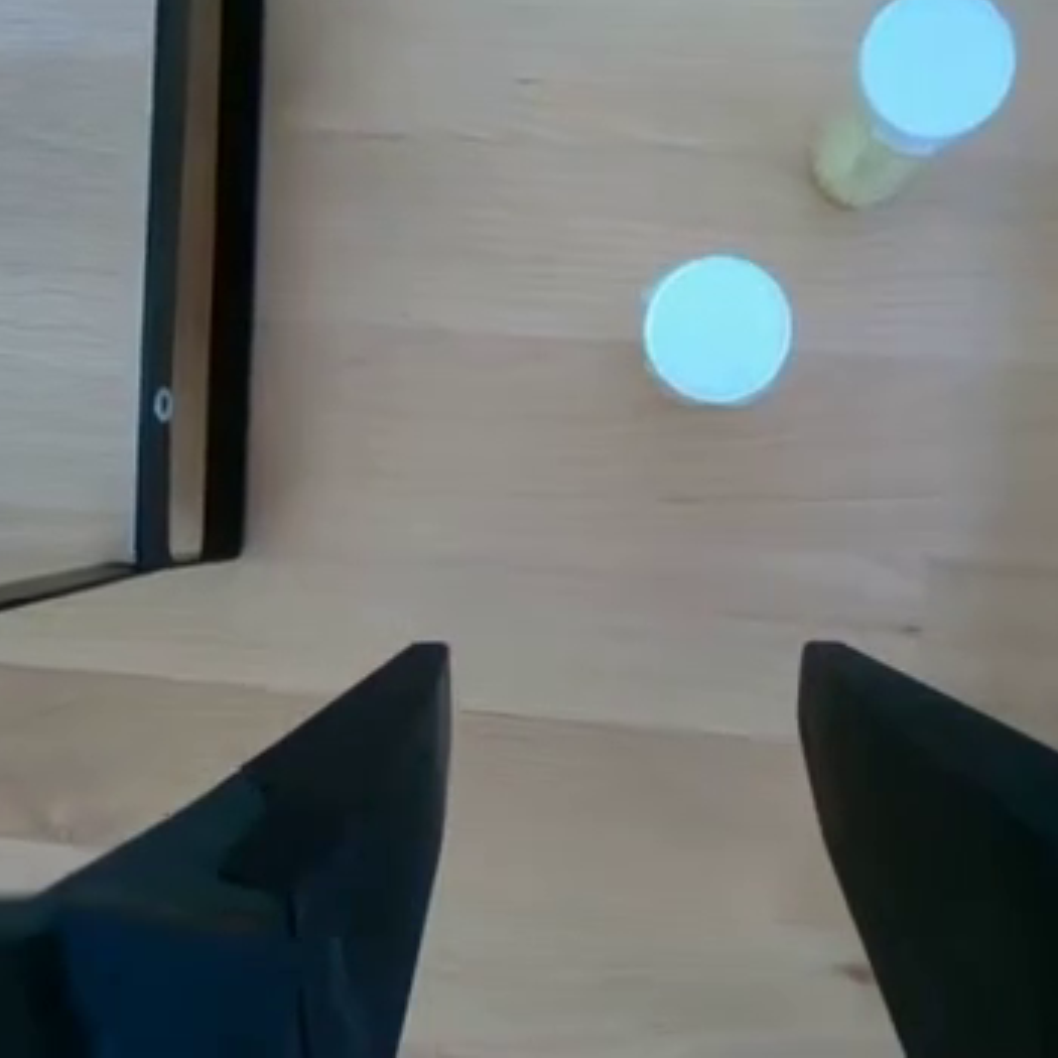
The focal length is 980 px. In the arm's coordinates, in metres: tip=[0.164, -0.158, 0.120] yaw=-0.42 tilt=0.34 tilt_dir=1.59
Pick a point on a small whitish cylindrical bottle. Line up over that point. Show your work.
Small whitish cylindrical bottle: pixel (935, 49)
Going straight down, the gripper lands at: (676, 545)
Error right in the image ≈ 0.044 m
Error up in the image ≈ 0.092 m
Image right, in the arm's axes = (cos(yaw), sin(yaw)) = (cos(-0.42), sin(-0.42)) = (0.913, -0.408)
Image up, in the arm's axes = (-sin(yaw), cos(yaw)) = (0.408, 0.913)
Move = error right × image right + error up × image up = 0.044 × (0.913, -0.408) + 0.092 × (0.408, 0.913) = (0.078, 0.066) m
Goal = tip + move = (0.164, -0.158) + (0.078, 0.066) = (0.242, -0.092) m
Distance to move = √(0.078² + 0.066²) = 0.102 m
Lined up before moving (within 0.02 m)? 0.102 ≥ 0.02, so no
